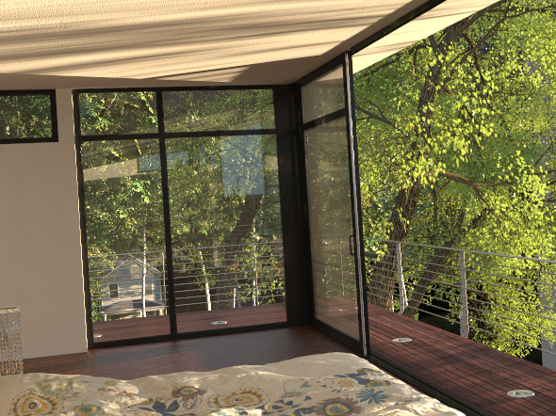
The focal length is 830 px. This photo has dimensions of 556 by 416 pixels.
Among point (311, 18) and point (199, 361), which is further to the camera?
point (199, 361)

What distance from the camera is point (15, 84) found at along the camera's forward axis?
642cm

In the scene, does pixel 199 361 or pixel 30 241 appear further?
pixel 30 241

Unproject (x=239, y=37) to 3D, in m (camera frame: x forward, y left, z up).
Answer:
(4.94, 0.22, 1.01)

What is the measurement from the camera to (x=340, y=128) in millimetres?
7014

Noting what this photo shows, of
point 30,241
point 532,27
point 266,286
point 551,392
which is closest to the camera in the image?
point 551,392

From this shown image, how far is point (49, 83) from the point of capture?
6403mm

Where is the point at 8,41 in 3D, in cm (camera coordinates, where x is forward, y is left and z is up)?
(383, 119, 74)

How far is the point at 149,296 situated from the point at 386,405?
553 centimetres

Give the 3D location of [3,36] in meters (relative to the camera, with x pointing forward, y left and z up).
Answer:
(3.69, 1.17, 0.74)

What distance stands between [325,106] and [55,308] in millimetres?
3137

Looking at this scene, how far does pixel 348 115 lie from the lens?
6.75m

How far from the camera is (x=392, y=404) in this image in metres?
3.03

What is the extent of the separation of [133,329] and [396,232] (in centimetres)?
489

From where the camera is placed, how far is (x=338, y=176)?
7167 mm

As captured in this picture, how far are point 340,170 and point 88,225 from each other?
262 cm

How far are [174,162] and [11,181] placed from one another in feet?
4.88

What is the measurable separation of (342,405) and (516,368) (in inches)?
126

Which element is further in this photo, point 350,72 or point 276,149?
point 276,149

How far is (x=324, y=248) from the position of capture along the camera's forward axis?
779 cm

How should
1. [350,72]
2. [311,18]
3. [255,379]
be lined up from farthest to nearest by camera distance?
[350,72] → [311,18] → [255,379]

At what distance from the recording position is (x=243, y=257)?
849 centimetres

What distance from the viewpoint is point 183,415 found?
3205mm
